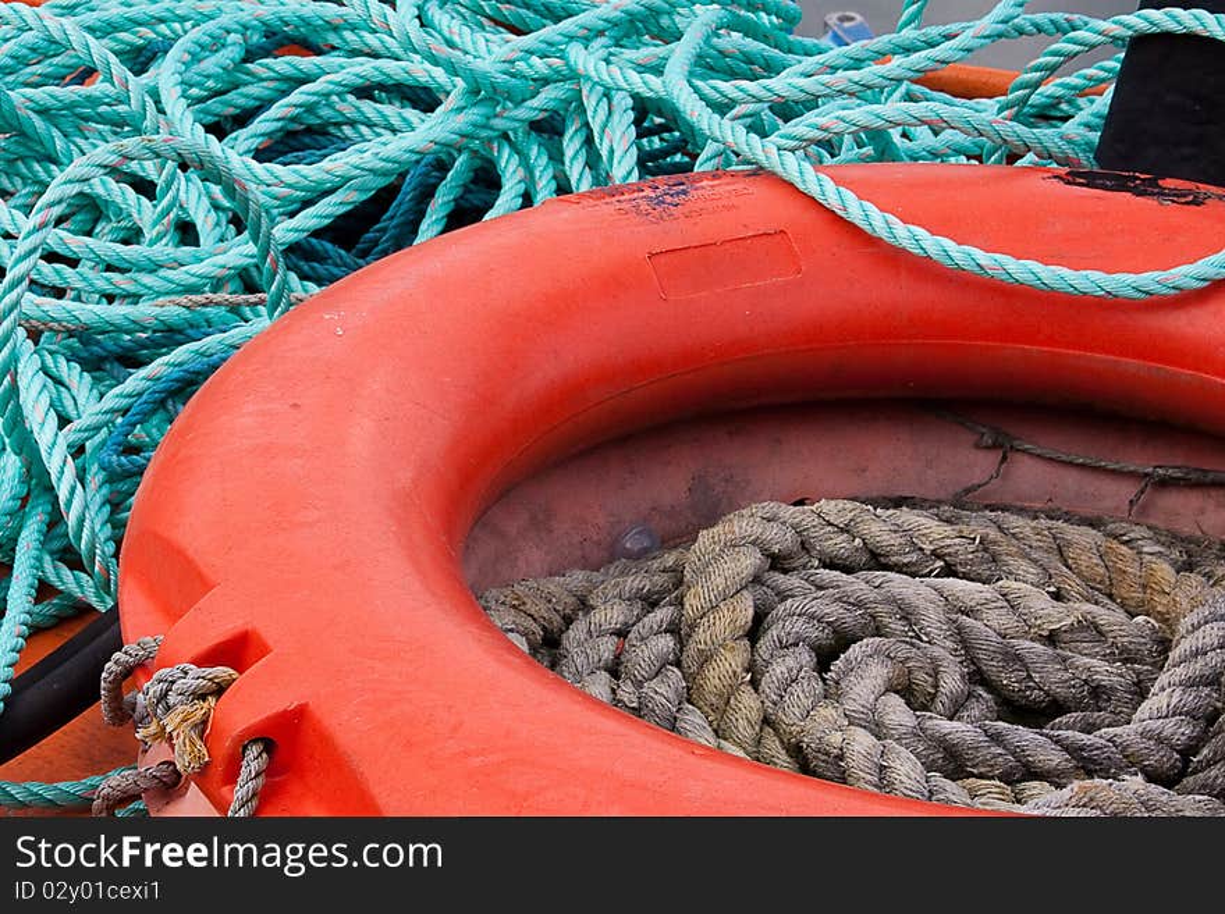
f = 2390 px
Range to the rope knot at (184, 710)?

36.6 in.

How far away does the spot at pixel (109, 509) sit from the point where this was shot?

55.3 in.

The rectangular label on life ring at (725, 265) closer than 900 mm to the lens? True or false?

False.

